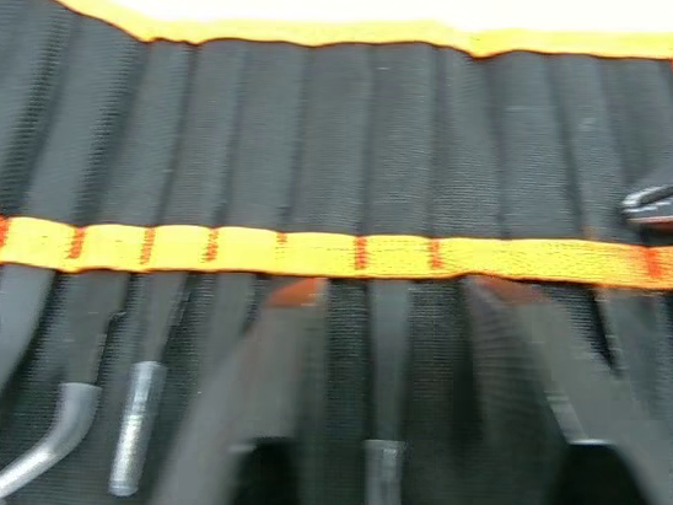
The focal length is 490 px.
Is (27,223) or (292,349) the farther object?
(27,223)

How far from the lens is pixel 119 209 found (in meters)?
0.118

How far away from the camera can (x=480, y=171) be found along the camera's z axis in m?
0.119

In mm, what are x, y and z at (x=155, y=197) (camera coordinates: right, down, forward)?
(-45, -14, 120)

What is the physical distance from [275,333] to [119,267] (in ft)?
0.189

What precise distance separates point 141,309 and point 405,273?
5.9 cm

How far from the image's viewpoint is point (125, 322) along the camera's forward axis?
0.355 ft

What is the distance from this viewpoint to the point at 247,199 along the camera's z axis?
11.8 centimetres

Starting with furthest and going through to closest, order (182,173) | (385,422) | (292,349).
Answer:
(182,173)
(385,422)
(292,349)

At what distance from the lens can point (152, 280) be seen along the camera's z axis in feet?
0.367

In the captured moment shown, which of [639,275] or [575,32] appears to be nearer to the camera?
[639,275]

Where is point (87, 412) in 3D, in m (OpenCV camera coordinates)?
(-0.051, 0.033, 0.101)

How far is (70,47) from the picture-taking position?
0.136m

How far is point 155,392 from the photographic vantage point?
101mm

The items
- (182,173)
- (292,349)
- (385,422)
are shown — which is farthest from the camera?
(182,173)

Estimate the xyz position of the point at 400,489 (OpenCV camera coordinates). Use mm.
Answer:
(12, 44, 90)

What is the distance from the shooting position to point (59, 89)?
0.130 metres

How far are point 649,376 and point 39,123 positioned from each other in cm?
15.5

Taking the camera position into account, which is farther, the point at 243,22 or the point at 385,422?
the point at 243,22

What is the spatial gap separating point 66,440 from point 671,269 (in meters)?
0.132

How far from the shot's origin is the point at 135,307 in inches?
4.30

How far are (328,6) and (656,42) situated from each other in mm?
95

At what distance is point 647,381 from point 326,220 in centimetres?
7.7
